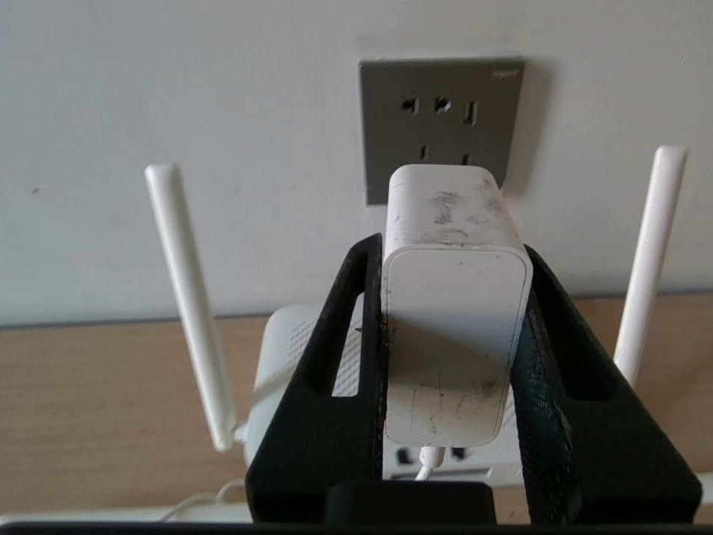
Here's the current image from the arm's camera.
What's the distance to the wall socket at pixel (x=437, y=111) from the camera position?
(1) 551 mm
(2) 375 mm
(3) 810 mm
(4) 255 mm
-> 4
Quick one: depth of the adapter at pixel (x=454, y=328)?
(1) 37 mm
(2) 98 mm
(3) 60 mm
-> 2
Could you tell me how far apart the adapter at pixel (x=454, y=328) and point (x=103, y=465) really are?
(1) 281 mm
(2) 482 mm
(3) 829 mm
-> 1
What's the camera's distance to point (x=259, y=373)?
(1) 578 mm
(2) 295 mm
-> 2
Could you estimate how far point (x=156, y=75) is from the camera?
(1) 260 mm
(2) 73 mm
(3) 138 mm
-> 1
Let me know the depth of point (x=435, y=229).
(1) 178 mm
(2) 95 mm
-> 2
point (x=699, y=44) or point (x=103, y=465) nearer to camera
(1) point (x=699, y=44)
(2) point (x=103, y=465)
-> 1
